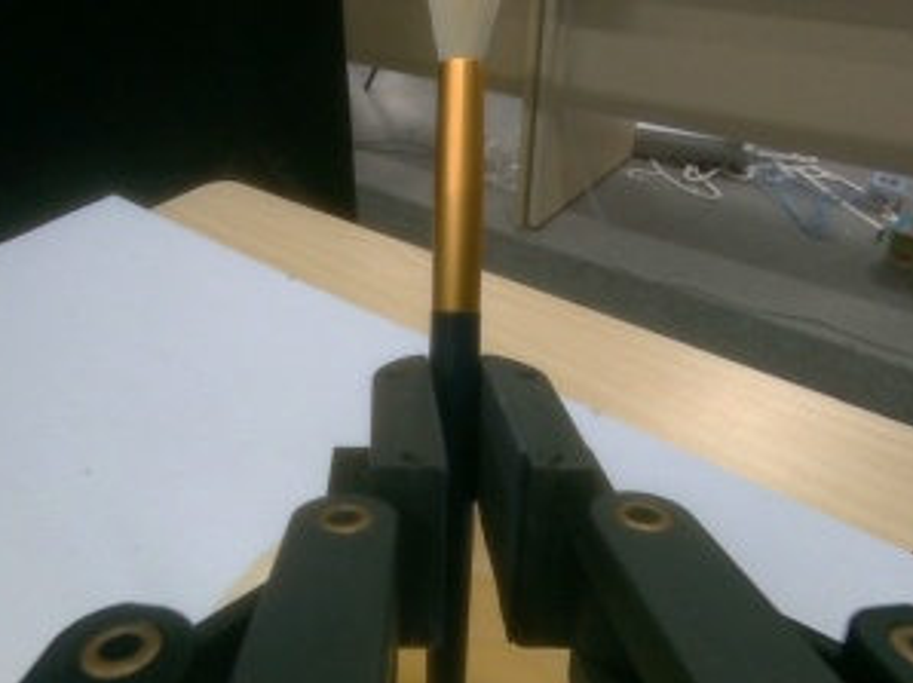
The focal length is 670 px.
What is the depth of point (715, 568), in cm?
6.1
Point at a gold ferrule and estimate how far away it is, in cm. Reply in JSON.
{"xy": [458, 197], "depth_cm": 8.3}
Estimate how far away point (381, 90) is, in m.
2.64
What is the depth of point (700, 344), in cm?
141.7
